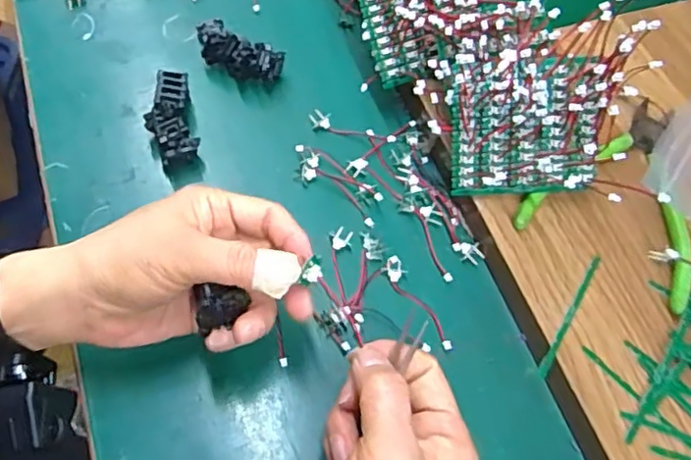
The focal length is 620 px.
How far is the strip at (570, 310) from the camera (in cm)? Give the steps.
Edge pixels: (599, 256), (539, 376)
Actual span across the view: about 7.7 cm
Apparent span = sqrt((599 - 539)^2 + (376 - 256)^2) = 134 px
Distance = focal length * actual span / apparent span = 620 * 7.7 / 134 = 35.6 cm
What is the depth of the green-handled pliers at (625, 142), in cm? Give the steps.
Edge pixels: (521, 198), (690, 291)
Actual span across the view: about 12.3 cm
Apparent span = sqrt((690 - 521)^2 + (291 - 198)^2) = 193 px
Distance = focal length * actual span / apparent span = 620 * 12.3 / 193 = 39.5 cm
